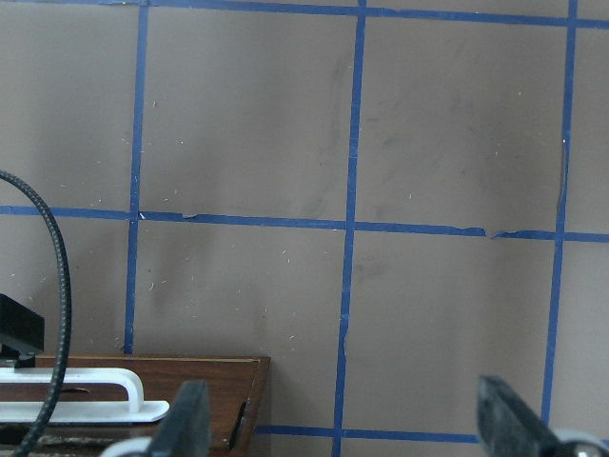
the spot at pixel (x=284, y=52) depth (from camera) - 49.3 cm
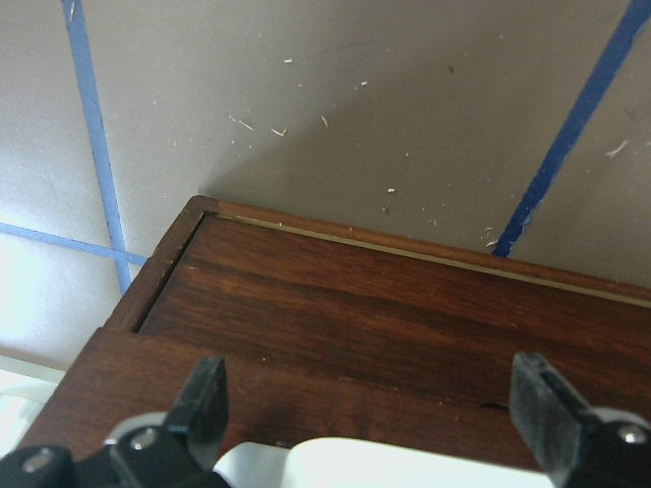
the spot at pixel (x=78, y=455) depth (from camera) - 15.9 cm
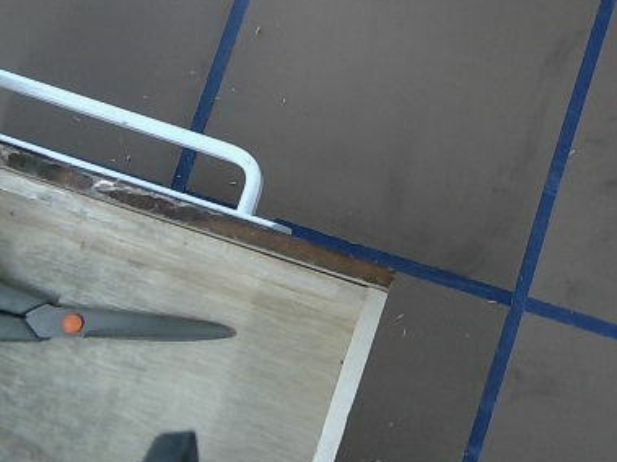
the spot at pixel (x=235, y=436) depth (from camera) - 39.5 cm
